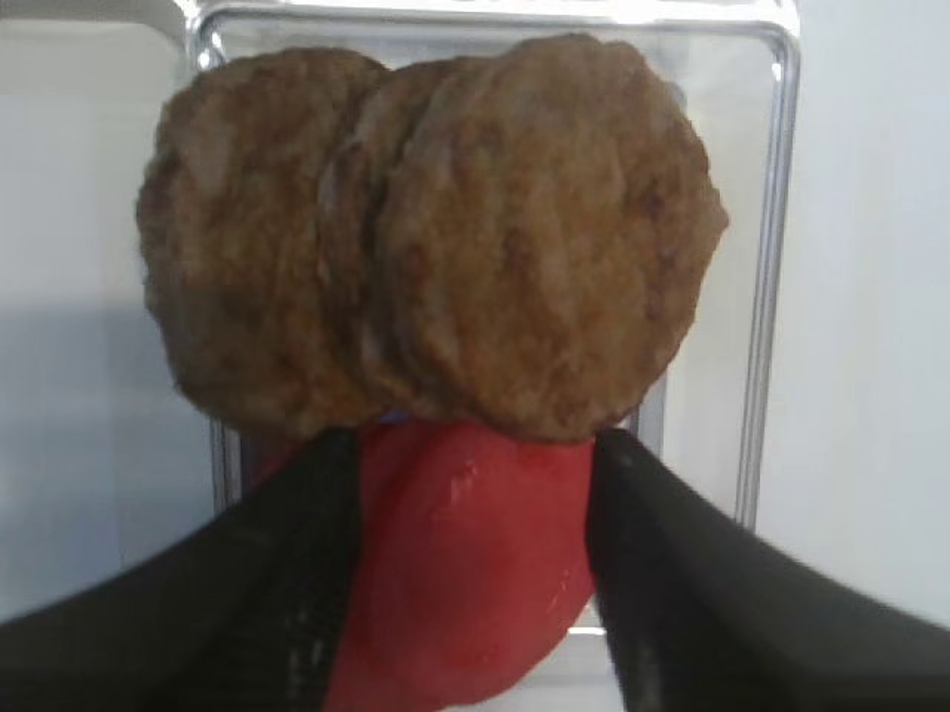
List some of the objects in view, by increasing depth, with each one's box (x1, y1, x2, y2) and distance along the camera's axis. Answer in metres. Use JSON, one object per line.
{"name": "brown sausage patty", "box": [137, 49, 386, 436], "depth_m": 0.144}
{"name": "brown sausage patty", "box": [377, 36, 727, 441], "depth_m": 0.152}
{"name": "clear plastic tray", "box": [0, 3, 214, 620], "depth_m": 0.213}

